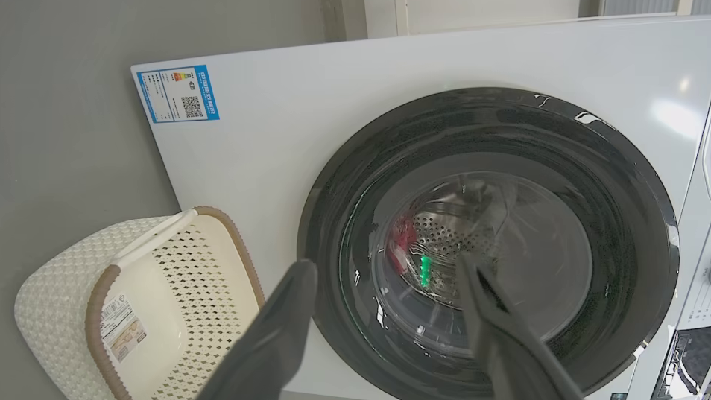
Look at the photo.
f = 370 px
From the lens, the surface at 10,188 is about 371 mm away.
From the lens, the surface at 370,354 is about 540 mm away.
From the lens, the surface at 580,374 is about 456 mm away.
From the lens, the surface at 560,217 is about 439 mm away.
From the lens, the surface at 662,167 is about 354 mm away.
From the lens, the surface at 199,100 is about 477 mm away.
